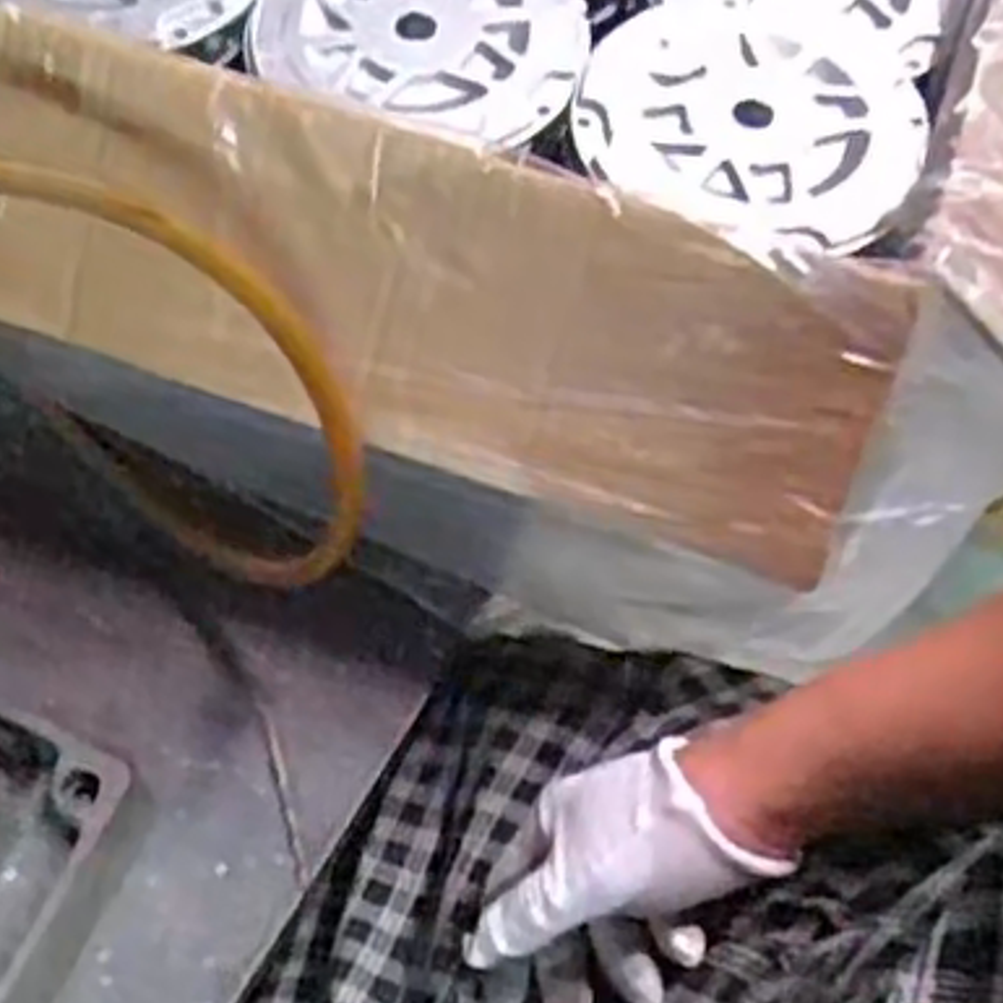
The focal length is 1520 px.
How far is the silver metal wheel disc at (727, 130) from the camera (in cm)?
59.6
